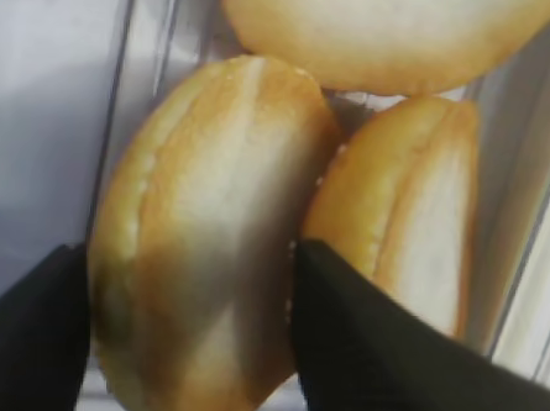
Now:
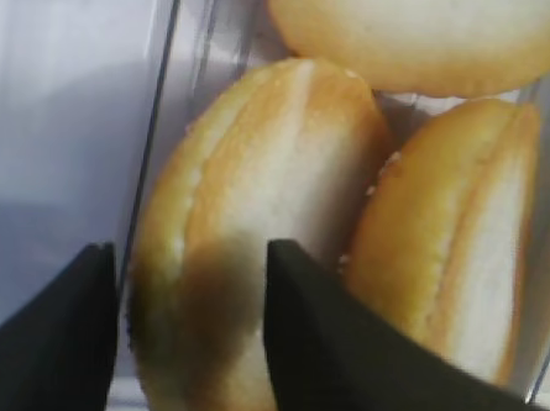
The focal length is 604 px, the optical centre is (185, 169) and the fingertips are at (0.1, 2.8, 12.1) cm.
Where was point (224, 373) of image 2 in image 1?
[180, 352]
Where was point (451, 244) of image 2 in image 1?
[387, 226]
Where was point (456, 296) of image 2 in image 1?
[393, 276]
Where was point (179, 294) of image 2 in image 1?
[133, 272]
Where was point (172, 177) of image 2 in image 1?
[128, 164]
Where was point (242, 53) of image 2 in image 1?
[201, 54]
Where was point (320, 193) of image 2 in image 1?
[272, 183]
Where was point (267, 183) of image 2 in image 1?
[220, 171]
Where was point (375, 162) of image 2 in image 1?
[324, 155]
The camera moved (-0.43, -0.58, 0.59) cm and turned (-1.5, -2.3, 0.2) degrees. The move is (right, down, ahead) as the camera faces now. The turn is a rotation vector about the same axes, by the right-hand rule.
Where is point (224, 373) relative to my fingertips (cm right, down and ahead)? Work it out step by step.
Match in image 1: (180, 352)
Lens distortion: small
Corrected for the turn = (180, 352) rotated by (1.5, 2.3, -0.2) degrees = (205, 335)
Disparity in y = 335 - 373 = -38 px
Pixels from centre = 335 - 169 = 166 px
Depth = (focal length * move down - pixels from centre * move ahead) / disparity = (604 * (-0.58) - 166 * 0.59) / (-38) = (-350.32 - 97.94) / (-38) = -448.26 / (-38) = 11.8 cm
Right of the camera = (x - centre x) * depth / focal length = (224 - 185) * 11.8 / 604 = 0.8 cm
Down from the camera = (y - centre y) * depth / focal length = (373 - 169) * 11.8 / 604 = 4.0 cm
Offset = (right, down, depth) - fingertips = (0.8, 4.0, 11.8) - (0.1, 2.8, 12.1) = (0.7, 1.2, -0.3) cm
Between the fingers? yes
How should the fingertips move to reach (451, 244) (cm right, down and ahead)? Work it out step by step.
Match in image 1: (387, 226)
Lens distortion: small
Corrected for the turn = (387, 226) rotated by (1.5, 2.3, -0.2) degrees = (414, 210)
Disparity in x = 414 - 451 = -37 px
Pixels from centre = 414 - 185 = 229 px
Depth = (focal length * move right - pixels from centre * move ahead) / disparity = (604 * (-0.43) - 229 * 0.59) / (-37) = (-259.72 - 135.11) / (-37) = -394.83 / (-37) = 10.7 cm
Right of the camera = (x - centre x) * depth / focal length = (451 - 185) * 10.7 / 604 = 4.7 cm
Down from the camera = (y - centre y) * depth / focal length = (244 - 169) * 10.7 / 604 = 1.3 cm
Offset = (right, down, depth) - fingertips = (4.7, 1.3, 10.7) - (0.1, 2.8, 12.1) = (4.6, -1.5, -1.4) cm
Between the fingers? no
